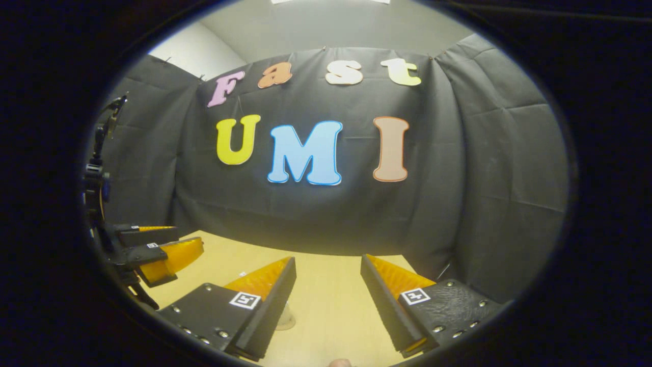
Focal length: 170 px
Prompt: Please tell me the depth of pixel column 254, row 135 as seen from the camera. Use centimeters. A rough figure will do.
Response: around 74 cm

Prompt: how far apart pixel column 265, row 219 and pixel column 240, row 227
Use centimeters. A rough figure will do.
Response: around 18 cm

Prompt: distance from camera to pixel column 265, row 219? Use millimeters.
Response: around 750 mm

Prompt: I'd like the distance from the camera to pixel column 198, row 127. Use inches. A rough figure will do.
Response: around 31 in

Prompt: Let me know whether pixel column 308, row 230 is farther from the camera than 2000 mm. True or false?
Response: false

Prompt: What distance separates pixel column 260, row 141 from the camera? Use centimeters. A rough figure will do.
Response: around 74 cm

